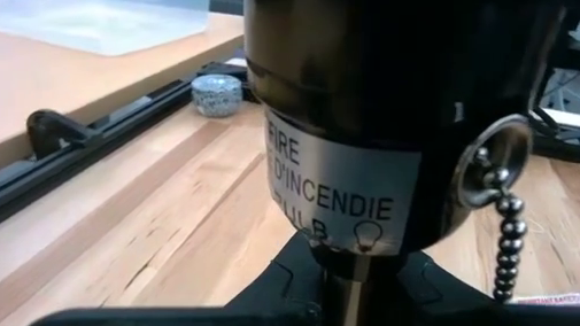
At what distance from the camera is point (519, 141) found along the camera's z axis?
0.182ft

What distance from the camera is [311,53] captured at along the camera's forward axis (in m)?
0.050

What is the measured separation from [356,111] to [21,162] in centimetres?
32.9

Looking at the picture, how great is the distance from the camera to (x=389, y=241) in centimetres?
6.1

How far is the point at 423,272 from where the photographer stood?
68 millimetres

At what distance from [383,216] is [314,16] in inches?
1.28

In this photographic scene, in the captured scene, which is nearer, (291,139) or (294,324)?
(294,324)

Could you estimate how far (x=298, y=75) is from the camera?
0.172ft

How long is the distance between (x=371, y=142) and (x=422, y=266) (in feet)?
0.106

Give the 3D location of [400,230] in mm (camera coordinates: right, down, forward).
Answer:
(18, 11, 60)

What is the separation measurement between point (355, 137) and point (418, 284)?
30 mm

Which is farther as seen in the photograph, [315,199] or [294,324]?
[315,199]

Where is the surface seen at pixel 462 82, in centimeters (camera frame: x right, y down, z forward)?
(2.3, -1.1, 4.8)

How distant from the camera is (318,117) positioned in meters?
0.054

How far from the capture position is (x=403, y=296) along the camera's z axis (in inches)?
2.45

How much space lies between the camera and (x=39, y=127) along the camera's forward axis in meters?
0.301

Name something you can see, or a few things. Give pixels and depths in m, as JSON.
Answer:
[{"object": "black socket", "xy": [400, 87], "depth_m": 0.048}, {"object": "stem", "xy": [349, 294], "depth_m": 0.072}]
